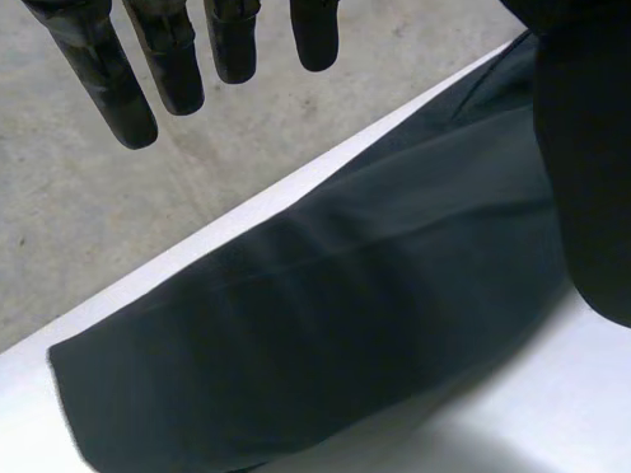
Q1. For this image, is pixel <506, 34> less than 20 inches away from the camera? Format: JSON
A1. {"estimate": false}

Q2. closest to cam between pixel <87, 323> and pixel <443, 20>? Format: JSON
A2. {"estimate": "pixel <87, 323>"}

Q3. Please report the distance between the lens and pixel <545, 432>. Report lengths in inches. Roughly is fine. Format: JSON
A3. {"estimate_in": 8}

Q4. depth of pixel <355, 32>
Report lengths in inches. Roughly is fine. Format: JSON
A4. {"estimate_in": 30}

Q5. Report the point-to-point distance between pixel <545, 432> and pixel <443, 20>. Report lengths in inches. Roughly is fine. Format: JSON
A5. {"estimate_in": 31}

Q6. Find the distance between pixel <355, 32> and pixel <87, 323>. Report lengths in inches. Roughly is fine. Format: JSON
A6. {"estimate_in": 22}

Q7. How far from the camera would you say pixel <33, 27> is (inches)? Roughly is fine. Format: JSON
A7. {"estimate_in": 23}

Q8. What's the camera depth reading for pixel <20, 178> (inches)? Roughly is fine. Format: JSON
A8. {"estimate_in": 23}

